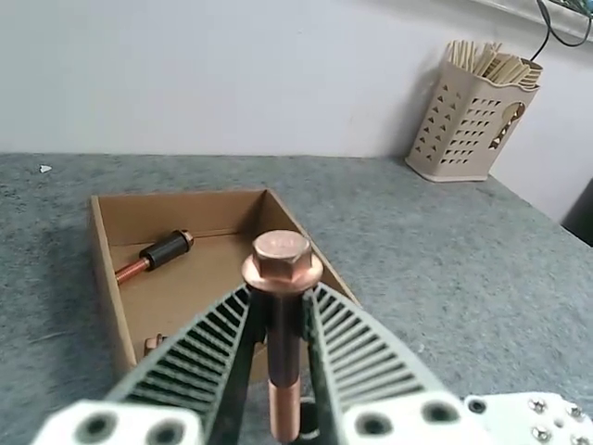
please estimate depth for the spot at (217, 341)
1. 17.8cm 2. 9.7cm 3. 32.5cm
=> 2
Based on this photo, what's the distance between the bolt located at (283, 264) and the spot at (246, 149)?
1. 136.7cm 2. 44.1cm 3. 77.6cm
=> 2
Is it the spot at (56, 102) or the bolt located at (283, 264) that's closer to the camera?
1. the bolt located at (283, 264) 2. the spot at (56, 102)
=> 1
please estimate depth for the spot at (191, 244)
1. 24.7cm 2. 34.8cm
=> 2
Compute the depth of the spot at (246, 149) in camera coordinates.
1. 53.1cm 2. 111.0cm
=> 1
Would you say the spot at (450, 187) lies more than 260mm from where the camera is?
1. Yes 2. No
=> 1
